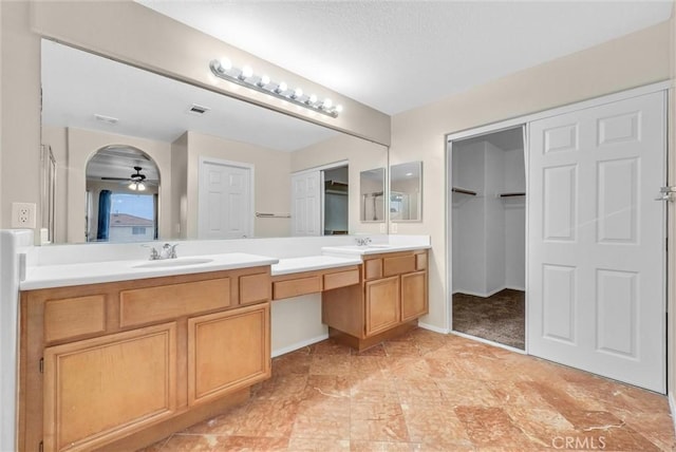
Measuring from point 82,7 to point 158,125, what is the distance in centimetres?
61

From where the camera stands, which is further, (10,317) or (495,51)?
(495,51)

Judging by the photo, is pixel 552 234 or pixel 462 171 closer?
pixel 552 234

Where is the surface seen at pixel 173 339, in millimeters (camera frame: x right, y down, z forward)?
(-778, 538, 1356)

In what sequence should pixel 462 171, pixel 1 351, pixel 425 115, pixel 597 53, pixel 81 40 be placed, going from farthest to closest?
1. pixel 462 171
2. pixel 425 115
3. pixel 597 53
4. pixel 81 40
5. pixel 1 351

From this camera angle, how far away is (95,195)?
161 centimetres

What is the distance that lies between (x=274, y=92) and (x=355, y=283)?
1.61m

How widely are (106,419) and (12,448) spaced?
296mm

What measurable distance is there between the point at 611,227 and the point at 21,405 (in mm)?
3197

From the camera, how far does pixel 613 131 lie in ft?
6.37

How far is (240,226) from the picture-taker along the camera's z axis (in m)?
2.13

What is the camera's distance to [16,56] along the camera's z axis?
4.33ft

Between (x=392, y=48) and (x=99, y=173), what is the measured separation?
79.1 inches

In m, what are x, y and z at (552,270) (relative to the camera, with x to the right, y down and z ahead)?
(1.66, 0.35, 2.21)

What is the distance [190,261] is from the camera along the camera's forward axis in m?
1.76

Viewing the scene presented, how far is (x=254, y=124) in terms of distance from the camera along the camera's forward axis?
220cm

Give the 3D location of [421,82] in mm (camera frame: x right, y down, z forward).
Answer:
(733, -1250, 2502)

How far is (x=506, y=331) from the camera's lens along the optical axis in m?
2.80

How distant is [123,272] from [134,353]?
1.20 feet

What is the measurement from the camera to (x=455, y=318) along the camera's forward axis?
3.21 metres

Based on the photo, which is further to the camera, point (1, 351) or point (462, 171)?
point (462, 171)

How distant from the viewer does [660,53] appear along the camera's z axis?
5.82ft

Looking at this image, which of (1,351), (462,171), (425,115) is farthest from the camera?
(462,171)
